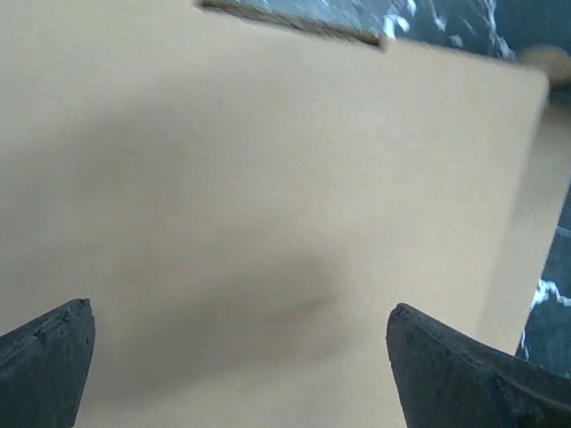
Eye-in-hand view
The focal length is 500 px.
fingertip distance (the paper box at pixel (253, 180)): 4.3cm
